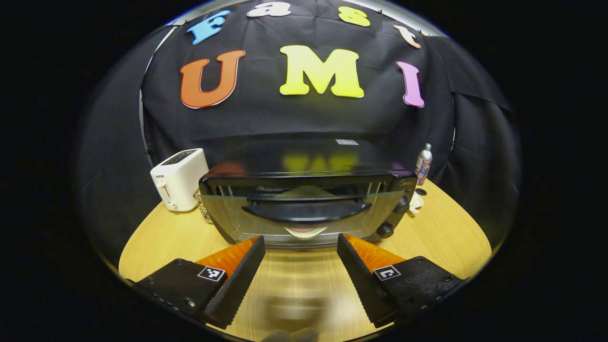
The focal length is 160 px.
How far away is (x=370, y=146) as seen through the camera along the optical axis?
0.31 m

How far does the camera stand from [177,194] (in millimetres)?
295

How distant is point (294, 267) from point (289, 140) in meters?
0.44

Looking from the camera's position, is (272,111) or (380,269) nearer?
(380,269)

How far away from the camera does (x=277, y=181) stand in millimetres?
178

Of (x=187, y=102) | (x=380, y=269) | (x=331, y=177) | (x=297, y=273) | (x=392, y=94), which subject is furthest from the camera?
(x=392, y=94)

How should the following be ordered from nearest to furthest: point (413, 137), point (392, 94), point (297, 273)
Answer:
point (297, 273), point (392, 94), point (413, 137)

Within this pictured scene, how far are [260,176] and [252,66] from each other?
1.737 feet

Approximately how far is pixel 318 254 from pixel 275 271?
0.291ft

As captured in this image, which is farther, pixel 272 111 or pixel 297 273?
pixel 272 111

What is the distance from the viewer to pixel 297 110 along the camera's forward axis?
0.49 metres

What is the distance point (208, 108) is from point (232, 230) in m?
0.50

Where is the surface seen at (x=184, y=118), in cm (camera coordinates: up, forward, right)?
(24.9, 42.7, -47.1)

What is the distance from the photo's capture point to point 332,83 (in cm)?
46.7

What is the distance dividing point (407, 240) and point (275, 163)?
33.6cm

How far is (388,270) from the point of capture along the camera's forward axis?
0.06 meters

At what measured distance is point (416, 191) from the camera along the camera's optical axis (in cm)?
42.0

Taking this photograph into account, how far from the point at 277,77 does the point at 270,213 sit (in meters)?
0.52

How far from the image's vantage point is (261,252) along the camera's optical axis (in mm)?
128

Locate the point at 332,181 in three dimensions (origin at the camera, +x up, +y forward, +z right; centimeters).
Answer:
(-1.1, 18.1, 3.6)

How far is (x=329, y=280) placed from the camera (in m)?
0.19

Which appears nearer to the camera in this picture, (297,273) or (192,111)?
(297,273)

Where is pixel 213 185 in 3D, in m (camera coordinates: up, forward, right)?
(-0.019, 0.179, -0.119)
